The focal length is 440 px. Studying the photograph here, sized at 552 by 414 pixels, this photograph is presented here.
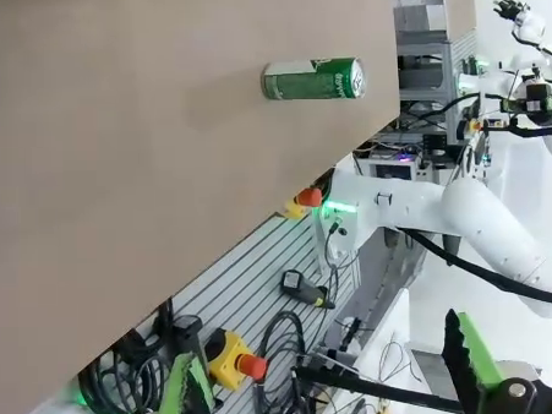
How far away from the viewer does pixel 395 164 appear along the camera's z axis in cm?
271.7

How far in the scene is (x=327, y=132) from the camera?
0.757 meters

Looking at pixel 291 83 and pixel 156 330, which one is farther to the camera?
pixel 156 330

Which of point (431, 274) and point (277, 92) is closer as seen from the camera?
point (277, 92)

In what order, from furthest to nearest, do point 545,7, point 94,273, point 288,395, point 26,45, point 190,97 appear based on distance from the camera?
point 545,7 > point 288,395 > point 190,97 > point 94,273 > point 26,45

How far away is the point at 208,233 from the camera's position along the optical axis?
0.529 m

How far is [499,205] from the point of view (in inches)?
31.85

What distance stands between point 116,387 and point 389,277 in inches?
140.61

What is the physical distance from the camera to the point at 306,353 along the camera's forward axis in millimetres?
1058

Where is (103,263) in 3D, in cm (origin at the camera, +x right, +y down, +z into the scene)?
(-16.5, 5.4, 40.1)

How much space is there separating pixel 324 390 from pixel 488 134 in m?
2.384

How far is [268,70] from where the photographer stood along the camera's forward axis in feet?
1.914

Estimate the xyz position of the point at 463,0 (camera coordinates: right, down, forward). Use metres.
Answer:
(1.101, -1.235, 2.282)

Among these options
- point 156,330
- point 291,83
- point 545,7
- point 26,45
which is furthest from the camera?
point 545,7

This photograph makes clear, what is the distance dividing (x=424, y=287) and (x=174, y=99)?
3.882m

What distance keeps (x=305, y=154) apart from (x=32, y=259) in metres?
0.461

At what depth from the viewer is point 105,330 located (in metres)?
0.408

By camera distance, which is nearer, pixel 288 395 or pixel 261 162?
pixel 261 162

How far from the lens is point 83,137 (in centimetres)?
37.0

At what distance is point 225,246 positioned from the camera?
558 mm

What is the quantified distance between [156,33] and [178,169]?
0.147m

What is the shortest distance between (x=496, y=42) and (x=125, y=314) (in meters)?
3.996

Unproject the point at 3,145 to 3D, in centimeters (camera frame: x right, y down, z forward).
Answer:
(-21.6, -4.9, 30.4)
